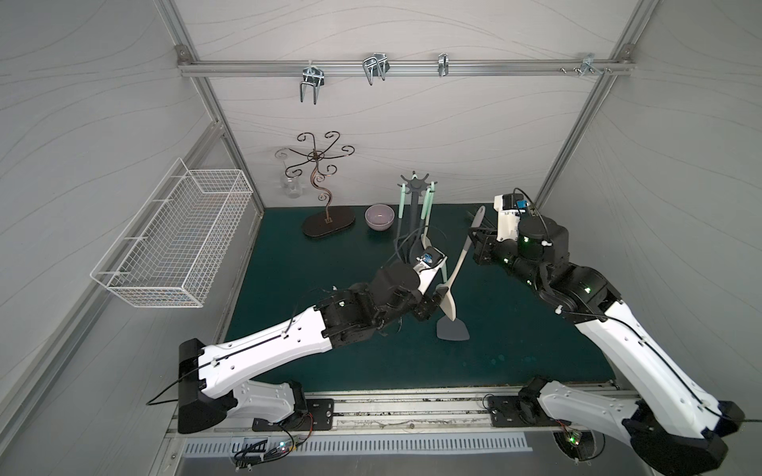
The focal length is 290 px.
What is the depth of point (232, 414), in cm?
47.5
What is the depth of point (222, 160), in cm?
99.4
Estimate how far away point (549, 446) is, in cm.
71.3
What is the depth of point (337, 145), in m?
0.963
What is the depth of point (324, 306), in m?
0.470
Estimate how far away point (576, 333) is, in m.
0.457
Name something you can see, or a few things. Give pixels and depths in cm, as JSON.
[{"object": "glass on mug tree", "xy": [290, 183], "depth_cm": 101.4}, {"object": "aluminium base rail", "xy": [378, 411], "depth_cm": 76.1}, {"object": "copper spiral mug tree stand", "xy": [326, 225], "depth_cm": 114.8}]
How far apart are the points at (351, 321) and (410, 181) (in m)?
0.407
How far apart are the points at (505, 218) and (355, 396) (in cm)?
60.7
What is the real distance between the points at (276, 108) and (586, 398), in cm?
109.7
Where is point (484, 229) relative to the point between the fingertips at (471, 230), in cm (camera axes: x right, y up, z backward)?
0.7, 0.0, 7.0
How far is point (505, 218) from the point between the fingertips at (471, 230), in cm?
11.0
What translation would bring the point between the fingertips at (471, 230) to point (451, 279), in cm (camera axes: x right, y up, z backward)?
-3.3, -12.1, -5.6
